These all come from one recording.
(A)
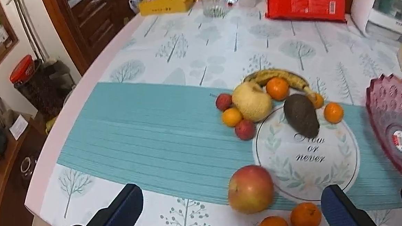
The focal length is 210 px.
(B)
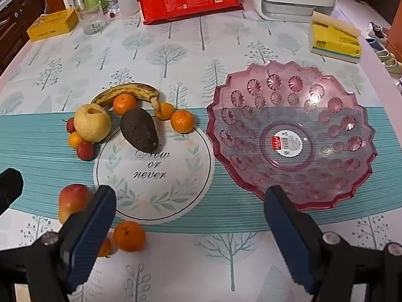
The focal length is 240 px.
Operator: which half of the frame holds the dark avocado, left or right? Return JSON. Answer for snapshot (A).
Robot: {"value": "right"}
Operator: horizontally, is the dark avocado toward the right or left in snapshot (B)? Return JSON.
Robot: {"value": "left"}
